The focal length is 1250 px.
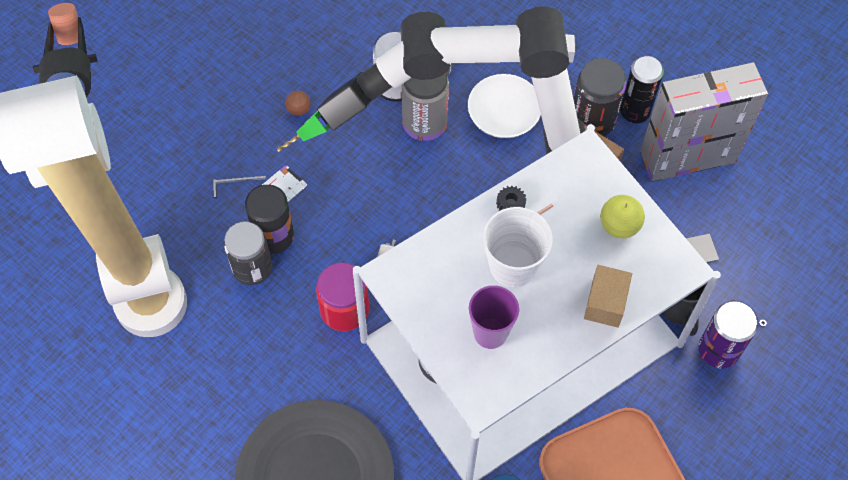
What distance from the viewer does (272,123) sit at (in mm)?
2133

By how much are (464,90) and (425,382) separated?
0.541 meters

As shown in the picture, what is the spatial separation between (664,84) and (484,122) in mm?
343

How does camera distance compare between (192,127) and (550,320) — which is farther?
(192,127)

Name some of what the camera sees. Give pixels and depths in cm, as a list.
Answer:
- box (608,296): 165.4 cm
- can (271,216): 191.8 cm

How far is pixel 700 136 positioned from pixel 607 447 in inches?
20.22

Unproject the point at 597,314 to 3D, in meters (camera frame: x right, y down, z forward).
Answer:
(0.231, 0.099, 1.663)

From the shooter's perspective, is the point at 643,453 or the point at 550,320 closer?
the point at 550,320

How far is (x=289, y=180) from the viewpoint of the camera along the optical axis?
6.835ft

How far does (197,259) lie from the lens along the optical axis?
6.627ft

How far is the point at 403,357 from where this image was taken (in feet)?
6.358

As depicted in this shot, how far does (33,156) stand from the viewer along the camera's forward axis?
130.8 cm

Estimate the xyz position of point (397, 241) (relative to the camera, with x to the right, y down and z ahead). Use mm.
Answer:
(-43, 2, 2036)

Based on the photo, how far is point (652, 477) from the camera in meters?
1.863

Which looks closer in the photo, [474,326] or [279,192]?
[474,326]

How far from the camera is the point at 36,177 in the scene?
151.3 cm

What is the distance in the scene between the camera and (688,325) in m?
1.877

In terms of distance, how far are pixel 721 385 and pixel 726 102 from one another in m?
0.436
